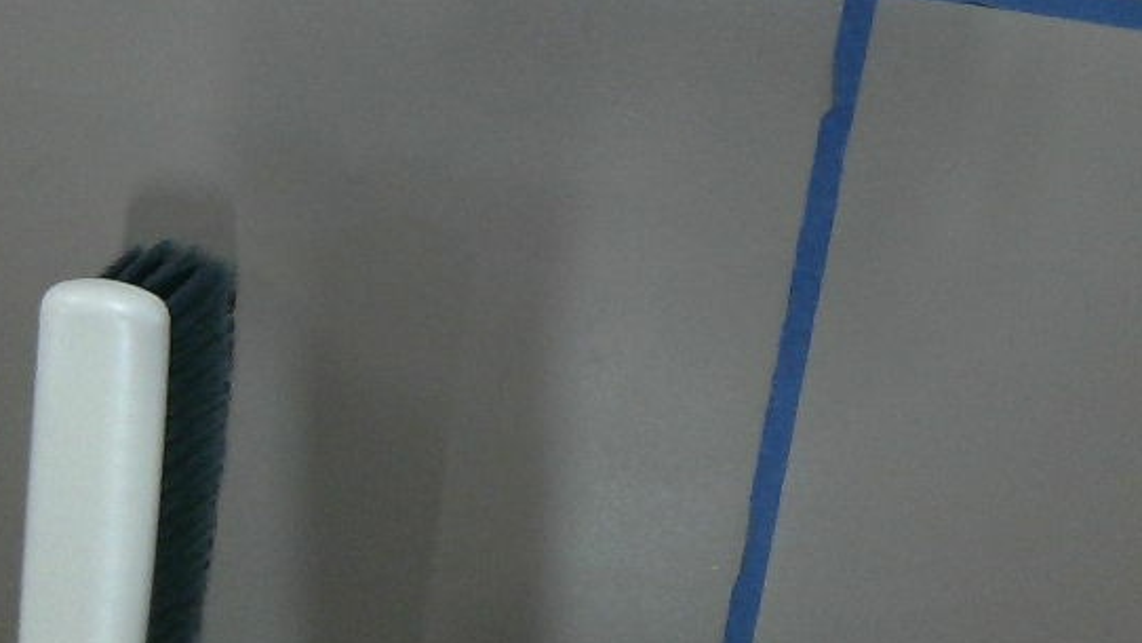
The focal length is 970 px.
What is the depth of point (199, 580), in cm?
34.8
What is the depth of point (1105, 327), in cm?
31.0
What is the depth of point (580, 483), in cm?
33.2
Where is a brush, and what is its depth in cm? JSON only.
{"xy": [133, 340], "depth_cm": 29.0}
